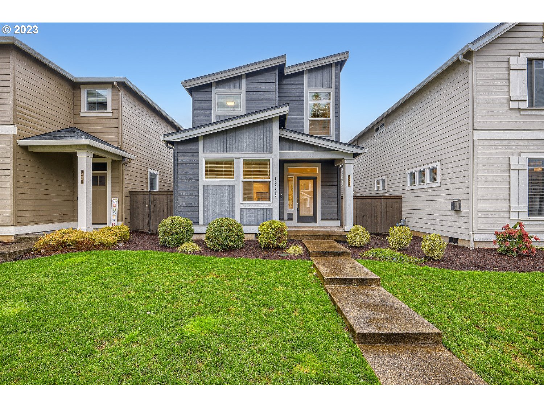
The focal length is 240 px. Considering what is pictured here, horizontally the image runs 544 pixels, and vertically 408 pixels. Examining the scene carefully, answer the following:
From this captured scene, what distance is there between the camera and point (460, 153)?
7.22m

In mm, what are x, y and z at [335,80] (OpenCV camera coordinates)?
(2595, -5071, 9797)

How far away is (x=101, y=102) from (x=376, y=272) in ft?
36.2

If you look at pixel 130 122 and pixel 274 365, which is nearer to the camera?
pixel 274 365

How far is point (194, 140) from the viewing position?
7.74 m

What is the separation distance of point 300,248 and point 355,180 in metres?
11.7

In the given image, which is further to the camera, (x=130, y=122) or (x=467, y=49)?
(x=130, y=122)

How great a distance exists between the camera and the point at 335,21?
3.96 meters

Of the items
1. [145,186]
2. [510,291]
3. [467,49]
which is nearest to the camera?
[510,291]

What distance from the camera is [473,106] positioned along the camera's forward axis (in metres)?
6.79

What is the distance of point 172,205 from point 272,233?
4.83 m

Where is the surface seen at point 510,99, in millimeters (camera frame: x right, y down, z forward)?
(6754, -2944, 6758)

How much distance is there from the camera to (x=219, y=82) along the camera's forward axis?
31.0 feet

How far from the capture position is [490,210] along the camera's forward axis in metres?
6.79

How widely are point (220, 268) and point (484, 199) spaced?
7.50 m

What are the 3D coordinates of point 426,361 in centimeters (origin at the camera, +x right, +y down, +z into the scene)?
(147, 150, 227)

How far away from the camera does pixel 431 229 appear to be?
27.9 ft

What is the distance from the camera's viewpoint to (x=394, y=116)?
1123cm

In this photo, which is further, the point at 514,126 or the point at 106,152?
the point at 106,152

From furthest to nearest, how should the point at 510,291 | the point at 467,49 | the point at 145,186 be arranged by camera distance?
the point at 145,186, the point at 467,49, the point at 510,291

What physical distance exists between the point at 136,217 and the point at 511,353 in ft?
34.6

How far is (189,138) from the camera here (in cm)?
762

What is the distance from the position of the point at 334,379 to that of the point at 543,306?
11.6 ft
